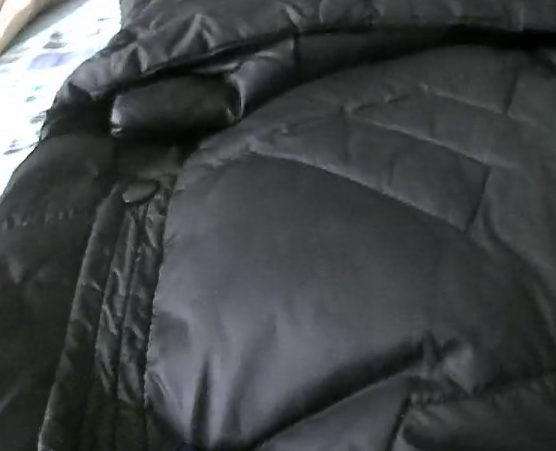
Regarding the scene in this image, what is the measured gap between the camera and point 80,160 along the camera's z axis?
200 millimetres

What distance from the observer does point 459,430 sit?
0.090m

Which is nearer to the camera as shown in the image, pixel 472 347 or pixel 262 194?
pixel 472 347

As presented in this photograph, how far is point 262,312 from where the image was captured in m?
0.117

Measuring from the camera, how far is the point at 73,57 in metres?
0.394

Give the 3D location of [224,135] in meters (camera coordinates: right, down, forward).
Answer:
(-0.022, -0.035, 0.181)

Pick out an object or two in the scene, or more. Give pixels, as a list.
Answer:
- black quilted puffer jacket (399,240)
- beige garment (23,1)

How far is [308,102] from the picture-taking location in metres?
0.176

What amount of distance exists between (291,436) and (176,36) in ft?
0.650

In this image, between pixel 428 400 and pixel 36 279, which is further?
pixel 36 279

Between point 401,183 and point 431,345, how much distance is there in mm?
52

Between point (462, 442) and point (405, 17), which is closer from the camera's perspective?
point (462, 442)

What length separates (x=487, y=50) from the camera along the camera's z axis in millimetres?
189

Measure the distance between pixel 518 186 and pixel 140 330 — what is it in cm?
11.7

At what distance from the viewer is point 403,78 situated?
0.174 metres

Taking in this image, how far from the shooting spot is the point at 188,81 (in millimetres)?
213

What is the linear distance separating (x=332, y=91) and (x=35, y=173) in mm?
138

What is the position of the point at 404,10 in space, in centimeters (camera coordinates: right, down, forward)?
(4.9, -9.6, 18.5)
